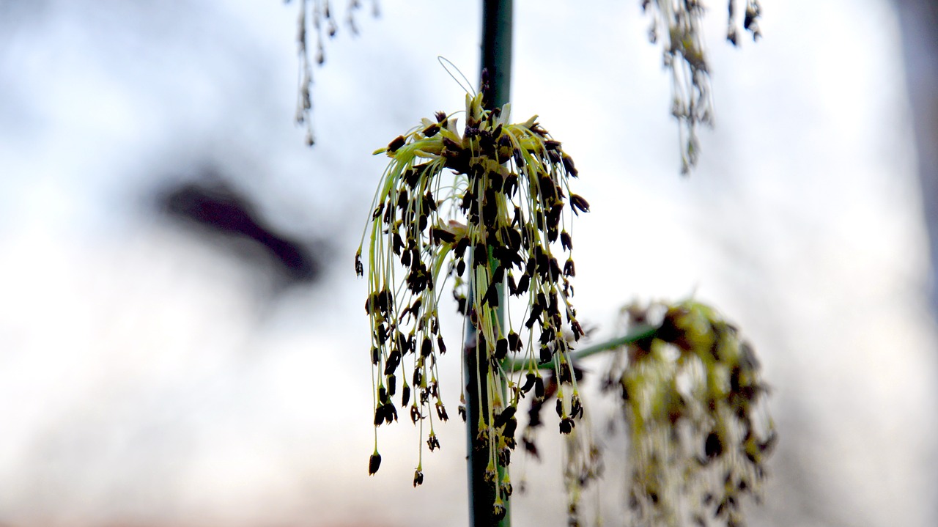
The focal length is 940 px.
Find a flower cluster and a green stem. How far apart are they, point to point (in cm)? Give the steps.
Flower cluster: pixel (482, 251), depth ≈ 12.3 cm
Green stem: pixel (588, 351), depth ≈ 14.2 cm
Offset in the image plane ≈ 2.2 cm
Depth offset = 14.2 - 12.3 = 1.9 cm
Total distance = √(offset in the image plane² + depth offset²) = √(2.2² + 1.9²) = 2.9 cm
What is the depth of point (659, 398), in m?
0.186
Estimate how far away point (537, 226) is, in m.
0.127
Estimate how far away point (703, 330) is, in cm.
16.8
